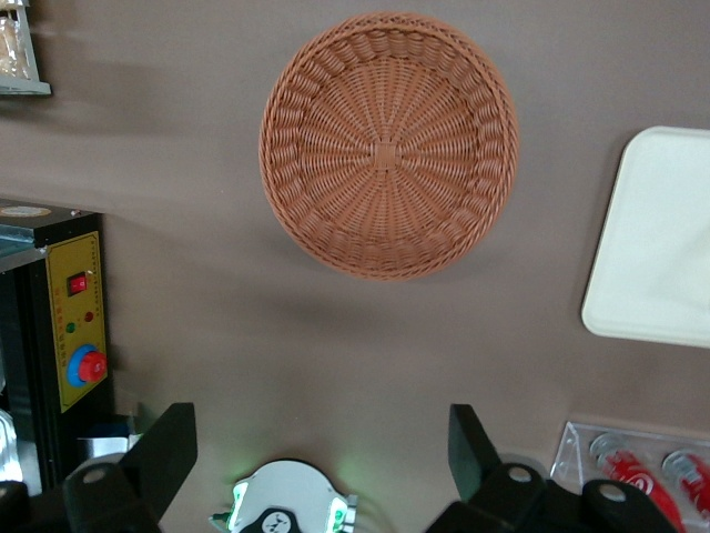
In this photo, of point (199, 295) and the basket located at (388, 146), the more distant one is point (199, 295).
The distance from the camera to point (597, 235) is 54.8 cm.
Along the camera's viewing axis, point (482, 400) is 63.1 cm out.
